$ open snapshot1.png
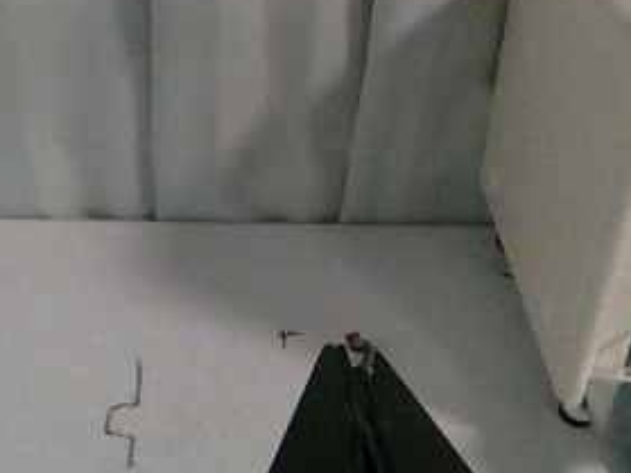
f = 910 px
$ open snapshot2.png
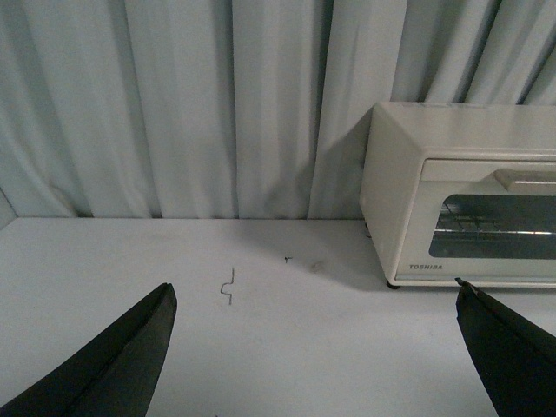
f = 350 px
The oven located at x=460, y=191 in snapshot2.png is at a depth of 36.1 centimeters.
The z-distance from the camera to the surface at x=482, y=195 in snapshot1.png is 55.4 centimeters.
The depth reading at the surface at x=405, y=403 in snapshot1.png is 8.8 centimeters.
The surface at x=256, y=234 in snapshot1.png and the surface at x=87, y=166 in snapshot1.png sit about 11.5 centimeters from each other.
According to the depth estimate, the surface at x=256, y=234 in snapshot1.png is 56.5 centimeters from the camera.
